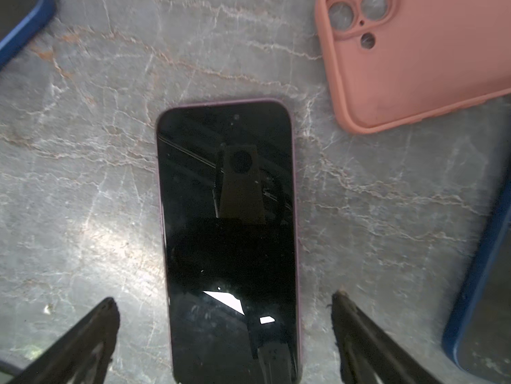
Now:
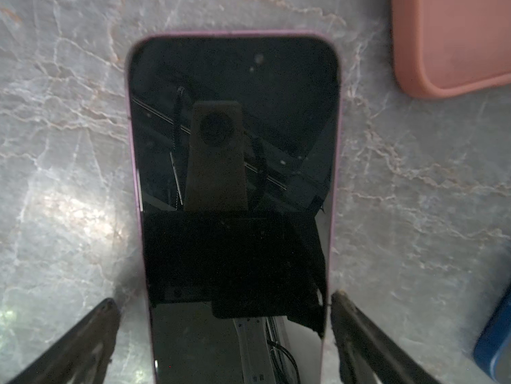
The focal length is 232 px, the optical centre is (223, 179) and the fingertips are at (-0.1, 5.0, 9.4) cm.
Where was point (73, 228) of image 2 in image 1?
[118, 231]
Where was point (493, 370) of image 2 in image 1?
[456, 358]
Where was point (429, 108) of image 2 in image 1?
[367, 140]
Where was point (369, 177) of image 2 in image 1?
[326, 192]
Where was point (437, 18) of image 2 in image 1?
[362, 80]
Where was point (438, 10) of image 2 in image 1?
[362, 75]
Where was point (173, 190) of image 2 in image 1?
[185, 204]
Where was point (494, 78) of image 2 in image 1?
[408, 118]
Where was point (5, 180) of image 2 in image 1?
[79, 199]
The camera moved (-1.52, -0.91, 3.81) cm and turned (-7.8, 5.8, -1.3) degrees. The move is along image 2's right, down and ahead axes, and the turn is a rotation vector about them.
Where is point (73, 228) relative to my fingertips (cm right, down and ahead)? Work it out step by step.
Same point in image 1: (118, 231)
Lens distortion: small
Corrected for the turn = (118, 231) rotated by (7.8, -5.8, 1.3) degrees = (90, 198)
Disparity in y = 198 − 228 = -30 px
Pixels from centre = 198 − 179 = 19 px
Depth = (focal length × move down − pixels from centre × move ahead) / disparity = (232 × (-0.91) − 19 × 3.81) / (-30) = (-211.12 − 72.39) / (-30) = -283.51 / (-30) = 9.5 cm
Right of the camera = (x − centre x) × depth / focal length = (73 − 223) × 9.5 / 232 = -6.1 cm
Down from the camera = (y − centre y) × depth / focal length = (228 − 179) × 9.5 / 232 = 2.0 cm
From the fingertips = (right, down, depth) − fingertips = (-6.1, 2.0, 9.5) − (-0.1, 5.0, 9.4) = (-6.0, -3.0, 0.1) cm
Between the fingers? no
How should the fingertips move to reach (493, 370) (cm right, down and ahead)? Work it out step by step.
Same point in image 1: (456, 358)
Lens distortion: small
Corrected for the turn = (456, 358) rotated by (7.8, -5.8, 1.3) degrees = (394, 304)
Disparity in x = 394 − 493 = -99 px
Pixels from centre = 394 − 223 = 171 px
Depth = (focal length × move right − pixels from centre × move ahead) / disparity = (232 × (-1.52) − 171 × 3.81) / (-99) = (-352.64 − 651.51) / (-99) = -1004.15 / (-99) = 10.1 cm
Right of the camera ≈ 11.8 cm
Down from the camera ≈ 7.9 cm
From the fingertips = (right, down, depth) − fingertips = (11.8, 7.9, 10.1) − (-0.1, 5.0, 9.4) = (11.9, 2.9, 0.7) cm
Between the fingers? no
